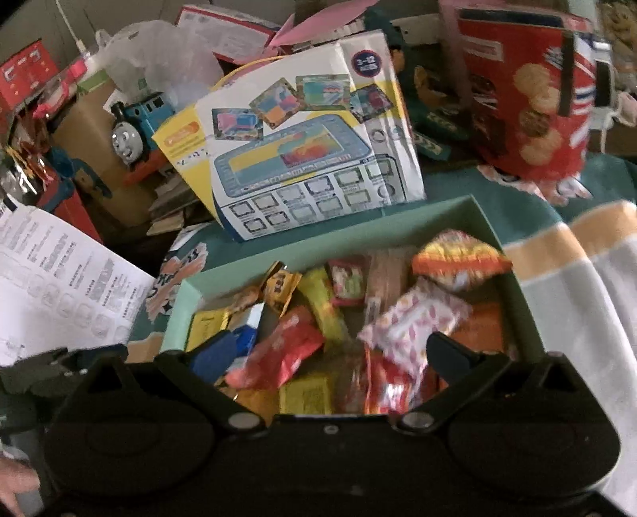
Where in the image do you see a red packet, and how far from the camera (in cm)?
(287, 350), 27.2 cm

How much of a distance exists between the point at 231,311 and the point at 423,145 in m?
0.36

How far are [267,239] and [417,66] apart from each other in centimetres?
43.4

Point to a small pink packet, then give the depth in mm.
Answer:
(348, 280), 316 mm

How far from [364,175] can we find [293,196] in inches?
4.02

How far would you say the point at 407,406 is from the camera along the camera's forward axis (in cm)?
19.9

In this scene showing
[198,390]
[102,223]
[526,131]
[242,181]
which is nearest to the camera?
[198,390]

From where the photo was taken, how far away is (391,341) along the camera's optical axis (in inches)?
9.09

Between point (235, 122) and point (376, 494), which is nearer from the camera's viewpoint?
point (376, 494)

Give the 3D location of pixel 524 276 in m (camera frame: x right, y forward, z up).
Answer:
(0.203, 0.261, -0.015)

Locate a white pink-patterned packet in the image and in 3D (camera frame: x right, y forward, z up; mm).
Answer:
[414, 318], at (71, 240, -47)

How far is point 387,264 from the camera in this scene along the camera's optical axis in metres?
0.30

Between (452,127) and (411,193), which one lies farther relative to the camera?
(452,127)

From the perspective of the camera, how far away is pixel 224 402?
2.40 inches

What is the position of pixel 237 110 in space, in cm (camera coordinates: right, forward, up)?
(-10.7, 29.8, 17.6)

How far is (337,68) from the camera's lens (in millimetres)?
257

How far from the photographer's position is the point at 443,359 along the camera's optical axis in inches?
4.13

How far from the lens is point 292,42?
0.48m

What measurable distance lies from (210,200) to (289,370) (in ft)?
0.91

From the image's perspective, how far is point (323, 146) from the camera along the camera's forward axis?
335mm
